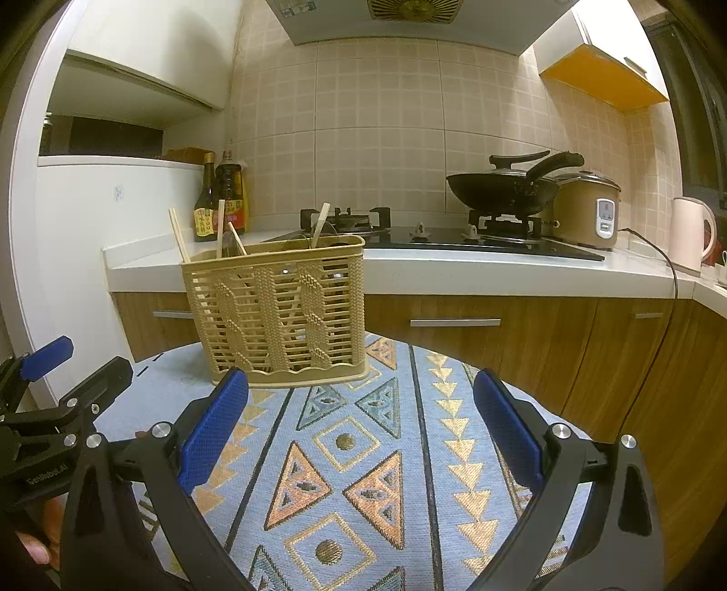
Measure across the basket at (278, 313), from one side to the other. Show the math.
Actual size ≈ 15.9 cm
Edges: (271, 241), (285, 387)
Apparent size = √((285 − 271)² + (387 − 241)²) = 147 px
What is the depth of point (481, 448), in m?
0.188
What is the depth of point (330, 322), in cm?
26.4
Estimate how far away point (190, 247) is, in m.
0.612
